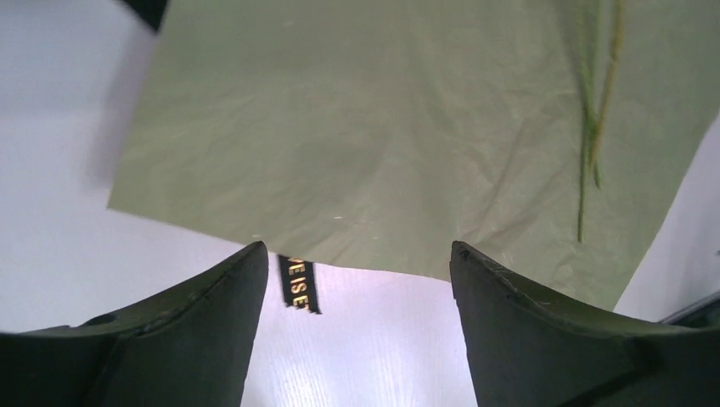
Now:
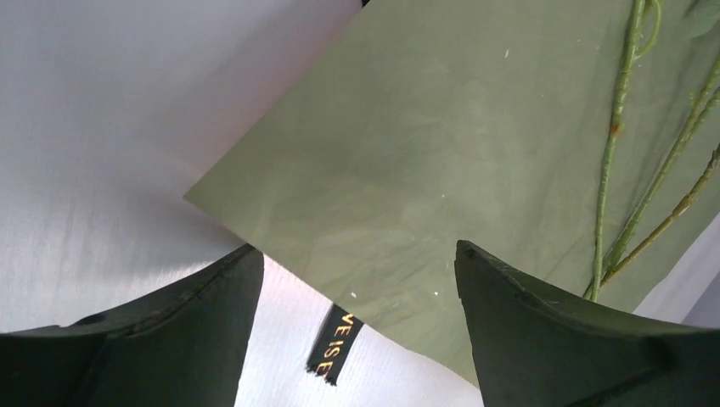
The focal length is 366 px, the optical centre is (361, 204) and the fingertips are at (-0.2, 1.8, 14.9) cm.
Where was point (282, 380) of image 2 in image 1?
[269, 316]
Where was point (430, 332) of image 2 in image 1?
[379, 256]
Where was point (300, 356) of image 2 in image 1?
[274, 296]
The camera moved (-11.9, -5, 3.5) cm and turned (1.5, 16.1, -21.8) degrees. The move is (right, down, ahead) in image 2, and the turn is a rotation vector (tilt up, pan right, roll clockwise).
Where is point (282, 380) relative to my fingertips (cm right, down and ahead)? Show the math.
Match in image 1: (269, 316)
Lens distortion: small
Corrected for the turn = (269, 316) rotated by (-1.5, -16.1, 21.8) degrees = (104, 273)
Disparity in x = 104 − 282 = -178 px
Pixels from centre = 104 − 361 = -257 px
Depth = (focal length × move right − pixels from centre × move ahead) ÷ disparity = (366 × (-11.9) − (-257) × 3.5) ÷ (-178) = (-4355.4 − (-899.5)) ÷ (-178) = -3455.9 ÷ (-178) = 19.4 cm
Right of the camera = (x − centre x) × depth ÷ focal length = (282 − 361) × 19.4 ÷ 366 = -4.2 cm
Down from the camera = (y − centre y) × depth ÷ focal length = (380 − 204) × 19.4 ÷ 366 = 9.3 cm
Offset = (right, down, depth) − fingertips = (-4.2, 9.3, 19.4) − (-0.2, 1.8, 14.9) = (-4.0, 7.5, 4.5) cm
If I closed now, would that point be between the fingertips? no
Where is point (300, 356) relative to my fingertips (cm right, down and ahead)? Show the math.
Match in image 1: (274, 296)
Lens distortion: small
Corrected for the turn = (274, 296) rotated by (-1.5, -16.1, 21.8) degrees = (120, 253)
Disparity in x = 120 − 300 = -180 px
Pixels from centre = 120 − 361 = -241 px
Depth = (focal length × move right − pixels from centre × move ahead) ÷ disparity = (366 × (-11.9) − (-241) × 3.5) ÷ (-180) = (-4355.4 − (-843.5)) ÷ (-180) = -3511.9 ÷ (-180) = 19.5 cm
Right of the camera = (x − centre x) × depth ÷ focal length = (300 − 361) × 19.5 ÷ 366 = -3.2 cm
Down from the camera = (y − centre y) × depth ÷ focal length = (356 − 204) × 19.5 ÷ 366 = 8.1 cm
Offset = (right, down, depth) − fingertips = (-3.2, 8.1, 19.5) − (-0.2, 1.8, 14.9) = (-3.0, 6.3, 4.6) cm
If I closed now, would that point be between the fingertips? no
